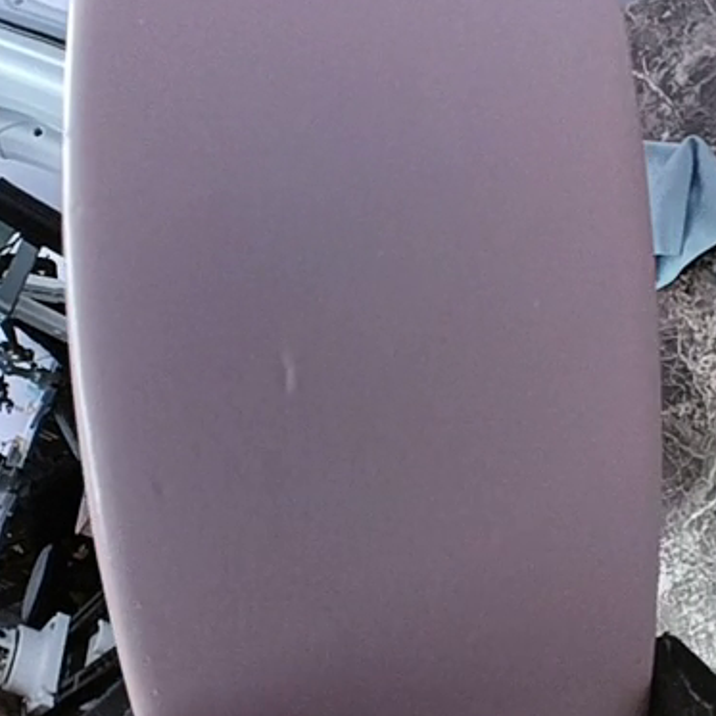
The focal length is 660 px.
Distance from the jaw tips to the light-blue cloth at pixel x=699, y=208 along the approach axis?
Around 26 cm to go.
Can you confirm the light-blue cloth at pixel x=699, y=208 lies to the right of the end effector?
Yes
